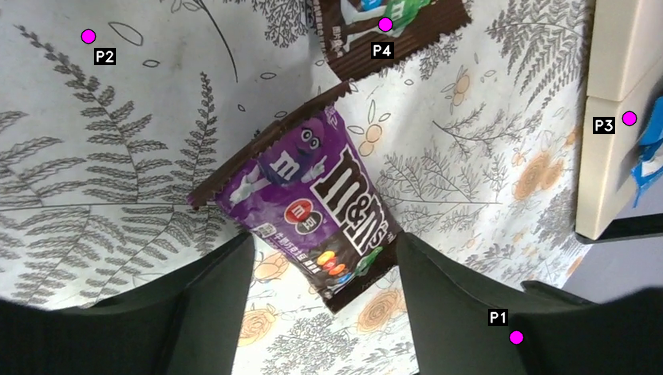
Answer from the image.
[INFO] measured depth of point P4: 11.7 centimetres
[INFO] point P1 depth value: 5.5 centimetres
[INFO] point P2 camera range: 8.9 centimetres
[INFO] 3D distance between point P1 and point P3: 30.9 centimetres
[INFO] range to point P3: 27.1 centimetres
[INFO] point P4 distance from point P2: 8.8 centimetres
